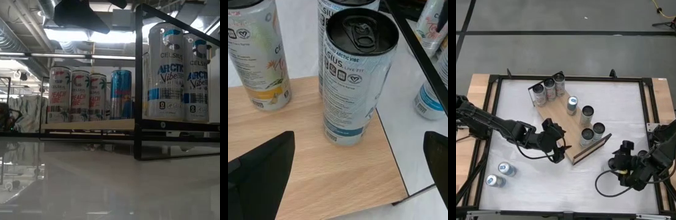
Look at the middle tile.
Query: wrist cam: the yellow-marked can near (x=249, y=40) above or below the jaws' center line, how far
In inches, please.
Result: 1.7 inches up
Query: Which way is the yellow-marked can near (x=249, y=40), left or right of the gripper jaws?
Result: left
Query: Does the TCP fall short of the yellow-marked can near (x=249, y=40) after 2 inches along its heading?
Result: yes
